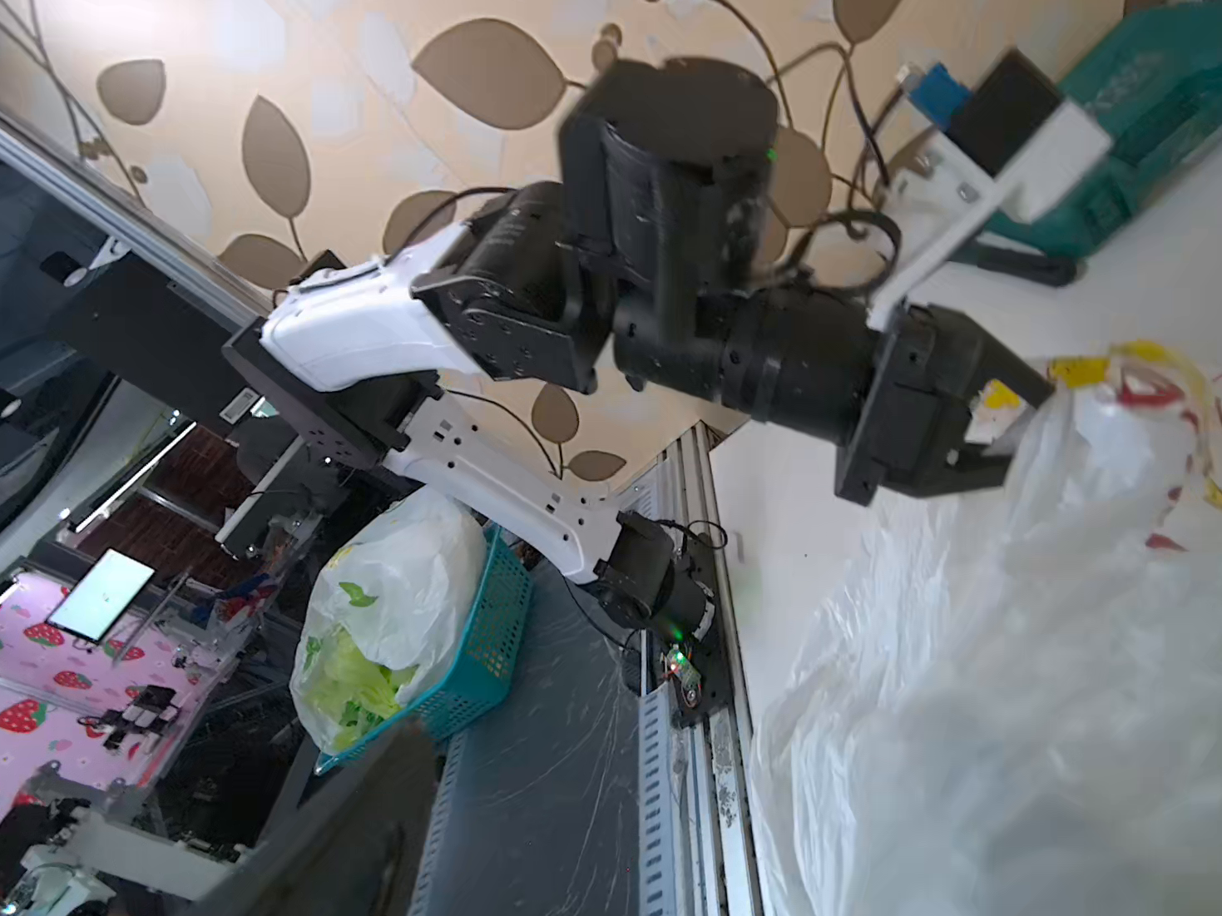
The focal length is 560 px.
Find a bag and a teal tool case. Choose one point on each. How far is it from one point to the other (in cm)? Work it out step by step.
Bag: at (394, 588), depth ~ 73.4 cm
Teal tool case: at (1193, 64), depth ~ 48.5 cm
Gap in the image plane ~ 95.3 cm
Depth gap = 73.4 - 48.5 = 24.9 cm
Straight-line distance = sqrt(gap in the image plane**2 + depth gap**2) = sqrt(95.3**2 + 24.9**2) = 98.5 cm
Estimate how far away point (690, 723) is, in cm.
51.5
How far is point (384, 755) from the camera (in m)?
0.085
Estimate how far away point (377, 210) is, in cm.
66.2
